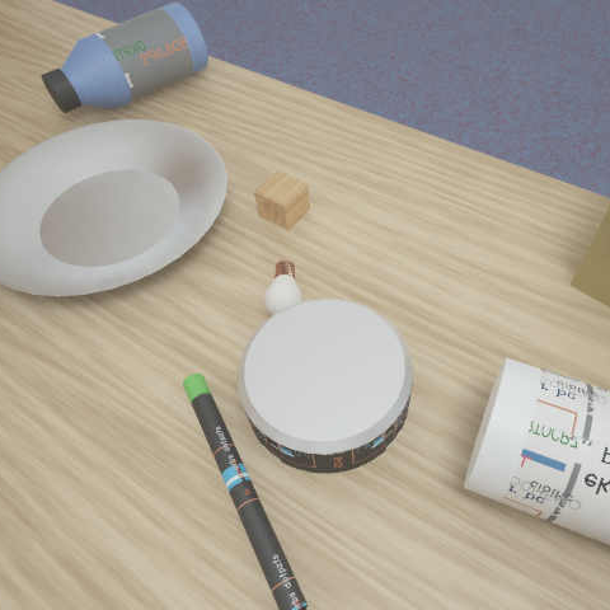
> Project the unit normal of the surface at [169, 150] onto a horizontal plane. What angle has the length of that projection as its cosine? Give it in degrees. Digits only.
62
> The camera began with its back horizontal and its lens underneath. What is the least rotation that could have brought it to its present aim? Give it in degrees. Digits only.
37
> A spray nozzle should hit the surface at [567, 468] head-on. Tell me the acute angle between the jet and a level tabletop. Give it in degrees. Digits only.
52
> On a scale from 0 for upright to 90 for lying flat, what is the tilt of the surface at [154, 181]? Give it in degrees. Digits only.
89
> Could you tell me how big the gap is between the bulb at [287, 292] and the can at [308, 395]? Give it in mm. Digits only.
9
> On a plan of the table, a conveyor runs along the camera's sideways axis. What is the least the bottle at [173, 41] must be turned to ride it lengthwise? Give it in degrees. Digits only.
39
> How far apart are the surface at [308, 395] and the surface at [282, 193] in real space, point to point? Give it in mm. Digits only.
150
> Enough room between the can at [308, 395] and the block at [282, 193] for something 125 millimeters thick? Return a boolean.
False
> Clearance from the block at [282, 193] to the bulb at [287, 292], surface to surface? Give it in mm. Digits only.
39
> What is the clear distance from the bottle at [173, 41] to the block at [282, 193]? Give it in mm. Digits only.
159
